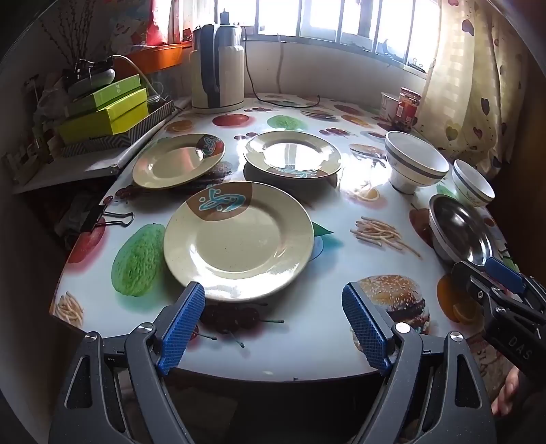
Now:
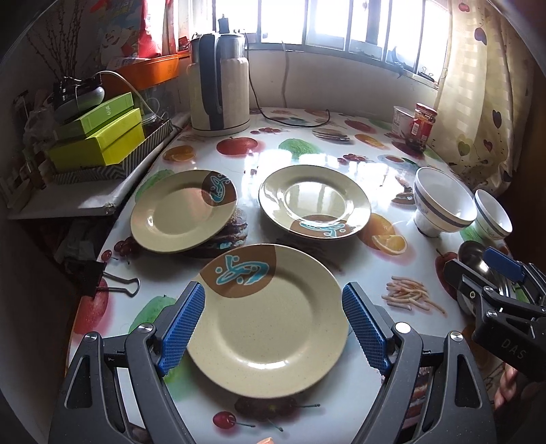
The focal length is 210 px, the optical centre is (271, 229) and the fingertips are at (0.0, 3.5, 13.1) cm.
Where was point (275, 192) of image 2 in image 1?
[258, 147]
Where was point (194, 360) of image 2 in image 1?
[170, 269]
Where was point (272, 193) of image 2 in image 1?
[255, 148]
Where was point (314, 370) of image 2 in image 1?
[279, 280]
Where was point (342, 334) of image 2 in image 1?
[306, 250]
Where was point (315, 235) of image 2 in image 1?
[289, 175]
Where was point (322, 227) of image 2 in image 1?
[296, 171]
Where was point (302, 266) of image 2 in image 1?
[274, 198]
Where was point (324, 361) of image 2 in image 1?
[289, 271]
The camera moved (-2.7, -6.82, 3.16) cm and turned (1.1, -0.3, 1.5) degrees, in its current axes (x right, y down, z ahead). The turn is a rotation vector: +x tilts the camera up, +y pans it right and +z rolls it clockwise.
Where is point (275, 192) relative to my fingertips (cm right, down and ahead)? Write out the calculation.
Same point in image 1: (258, 147)
Lens distortion: too large to triangulate
Depth by eye ≈ 27.4 cm
Right of the camera = (x - centre x) · depth / focal length = (275 - 271) · 27.4 / 210 = 0.5 cm
Down from the camera = (y - centre y) · depth / focal length = (192 - 229) · 27.4 / 210 = -4.8 cm
From the fingertips = (right, down, depth) - fingertips = (0.5, -4.8, 27.4) - (0.0, 3.5, 13.1) = (0.5, -8.3, 14.3) cm
Is that point where the fingertips would close? no
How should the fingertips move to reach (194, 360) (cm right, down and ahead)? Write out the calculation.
Same point in image 1: (170, 269)
Lens distortion: too large to triangulate
Depth by eye ≈ 13.8 cm
Right of the camera ≈ -6.2 cm
Down from the camera ≈ 10.7 cm
From the fingertips = (right, down, depth) - fingertips = (-6.2, 10.7, 13.8) - (0.0, 3.5, 13.1) = (-6.2, 7.2, 0.7) cm
Is that point where the fingertips would close? no
